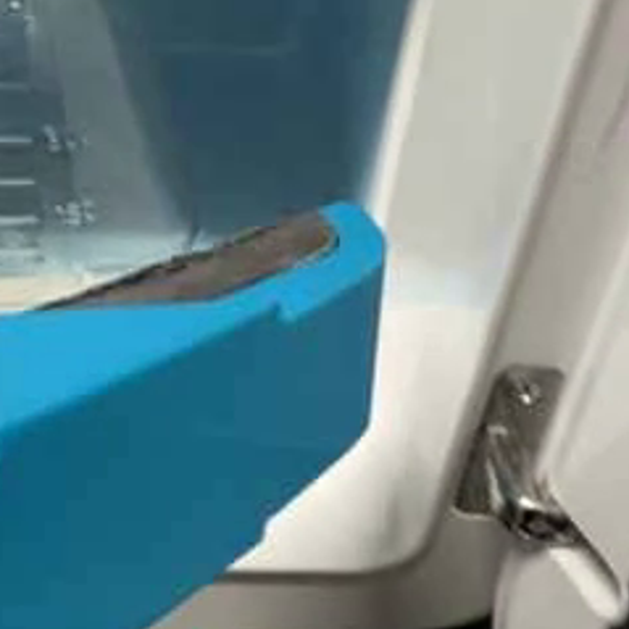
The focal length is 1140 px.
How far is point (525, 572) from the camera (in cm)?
19.8
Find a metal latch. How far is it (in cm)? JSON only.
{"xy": [503, 488], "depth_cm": 18.9}
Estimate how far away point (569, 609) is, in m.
0.187
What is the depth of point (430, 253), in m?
0.219
